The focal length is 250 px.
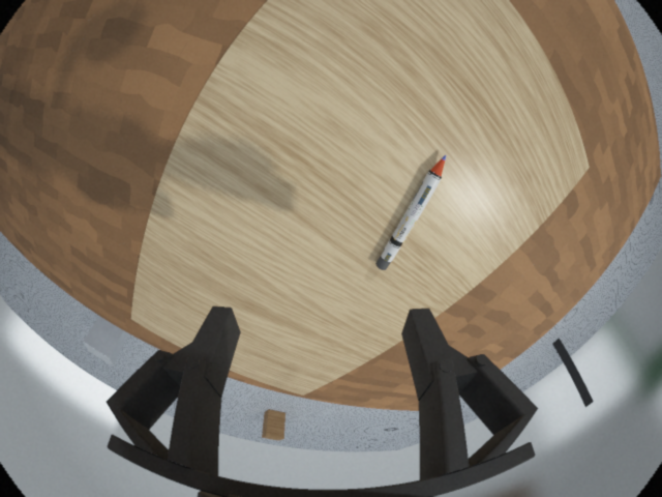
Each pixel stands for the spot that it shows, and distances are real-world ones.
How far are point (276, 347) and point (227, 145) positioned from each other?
194 millimetres

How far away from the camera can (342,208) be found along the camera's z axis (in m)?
0.149

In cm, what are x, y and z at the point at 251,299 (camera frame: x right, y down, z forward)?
(-6.5, 4.2, 19.2)

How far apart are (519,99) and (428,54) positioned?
7.1cm

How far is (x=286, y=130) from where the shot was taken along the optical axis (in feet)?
0.398

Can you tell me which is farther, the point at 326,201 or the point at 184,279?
the point at 184,279

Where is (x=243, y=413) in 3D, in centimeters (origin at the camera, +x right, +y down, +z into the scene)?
(-95.3, 179.9, 213.4)

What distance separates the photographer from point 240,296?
0.190 metres

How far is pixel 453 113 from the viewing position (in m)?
0.115

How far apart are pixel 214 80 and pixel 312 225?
0.107 meters

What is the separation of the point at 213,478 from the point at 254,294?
0.511ft

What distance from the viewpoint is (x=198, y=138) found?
0.119m

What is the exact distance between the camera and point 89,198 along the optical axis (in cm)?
13.1

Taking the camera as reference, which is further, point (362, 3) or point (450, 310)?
point (450, 310)

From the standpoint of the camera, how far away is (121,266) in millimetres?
172

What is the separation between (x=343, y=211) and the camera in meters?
0.151

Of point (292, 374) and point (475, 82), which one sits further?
point (292, 374)

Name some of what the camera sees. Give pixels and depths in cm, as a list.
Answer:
- pen [412,214]: 14.3 cm
